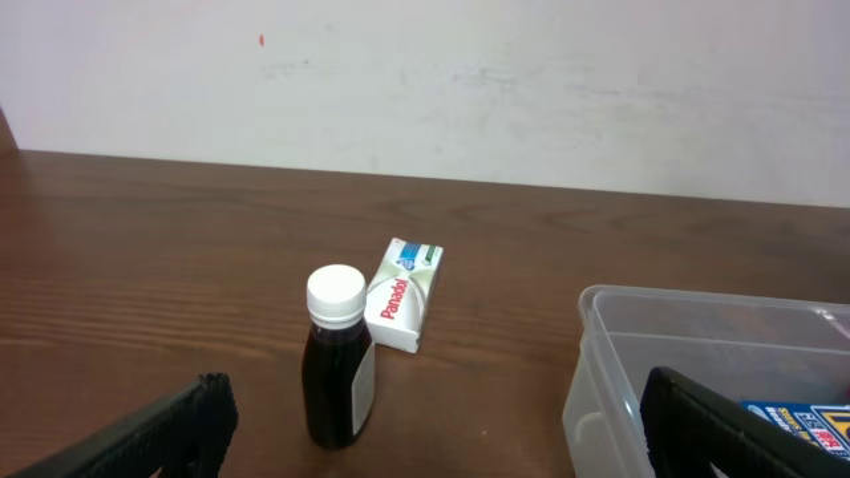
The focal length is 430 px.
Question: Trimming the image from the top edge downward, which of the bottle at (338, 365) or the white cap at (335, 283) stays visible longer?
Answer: the bottle

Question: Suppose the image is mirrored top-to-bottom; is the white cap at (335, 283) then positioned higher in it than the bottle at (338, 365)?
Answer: no

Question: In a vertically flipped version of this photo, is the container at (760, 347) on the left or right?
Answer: right

